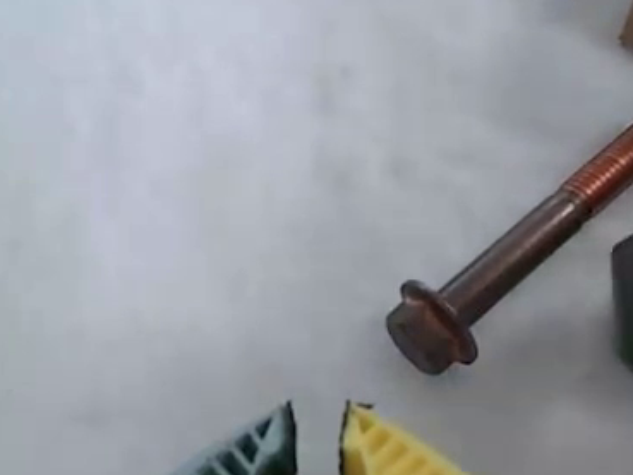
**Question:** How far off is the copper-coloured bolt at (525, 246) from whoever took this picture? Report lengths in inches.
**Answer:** Roughly 6.1 in from the viewpoint.

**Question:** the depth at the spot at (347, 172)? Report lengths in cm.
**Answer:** About 17.2 cm.

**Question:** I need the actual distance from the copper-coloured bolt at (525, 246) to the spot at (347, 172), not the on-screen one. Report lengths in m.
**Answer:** Best guess: 0.042 m.

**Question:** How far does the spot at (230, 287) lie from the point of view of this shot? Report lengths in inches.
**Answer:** It's about 6.5 in away.

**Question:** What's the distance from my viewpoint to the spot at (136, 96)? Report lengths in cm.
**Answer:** 18.3 cm.

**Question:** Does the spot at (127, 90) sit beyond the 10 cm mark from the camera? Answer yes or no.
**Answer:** yes

